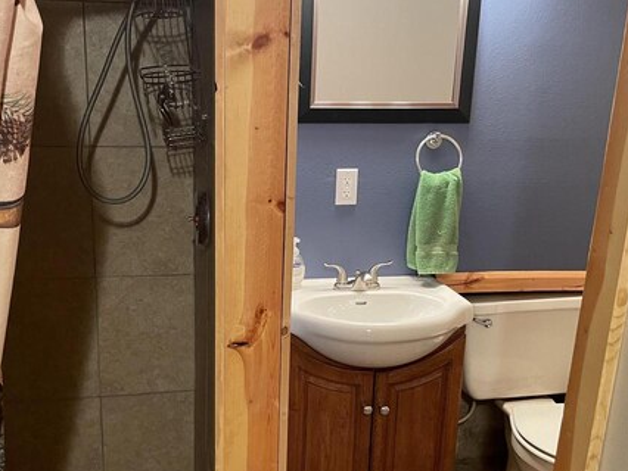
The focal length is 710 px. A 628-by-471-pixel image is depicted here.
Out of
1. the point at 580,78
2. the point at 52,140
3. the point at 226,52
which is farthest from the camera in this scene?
the point at 580,78

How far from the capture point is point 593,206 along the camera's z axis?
2716 mm

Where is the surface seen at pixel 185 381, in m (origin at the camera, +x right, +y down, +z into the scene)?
(-0.44, 0.51, 2.40)

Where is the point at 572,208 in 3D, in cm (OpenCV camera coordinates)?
(94, -10, 271)

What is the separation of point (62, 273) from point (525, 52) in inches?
67.5

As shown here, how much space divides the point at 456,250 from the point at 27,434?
1.58 metres

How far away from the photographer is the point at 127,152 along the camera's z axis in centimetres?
220

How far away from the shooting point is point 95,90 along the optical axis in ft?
6.94

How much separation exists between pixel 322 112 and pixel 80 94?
77 centimetres

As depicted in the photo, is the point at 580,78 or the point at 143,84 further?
the point at 580,78

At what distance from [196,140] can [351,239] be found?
70cm

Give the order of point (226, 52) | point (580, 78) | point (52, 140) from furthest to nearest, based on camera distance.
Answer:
point (580, 78)
point (52, 140)
point (226, 52)

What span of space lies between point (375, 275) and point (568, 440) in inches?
57.9

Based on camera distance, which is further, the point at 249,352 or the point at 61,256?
the point at 61,256

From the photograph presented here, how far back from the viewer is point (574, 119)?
8.66 ft

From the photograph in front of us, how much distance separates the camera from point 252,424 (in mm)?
1396

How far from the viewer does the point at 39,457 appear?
2322 mm

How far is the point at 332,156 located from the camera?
2.42 metres

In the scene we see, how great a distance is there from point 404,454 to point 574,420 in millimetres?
1451

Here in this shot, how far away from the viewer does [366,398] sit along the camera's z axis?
223 cm

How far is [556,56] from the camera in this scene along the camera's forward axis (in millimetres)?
2565

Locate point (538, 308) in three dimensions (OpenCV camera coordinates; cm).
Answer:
(76, 25, 248)
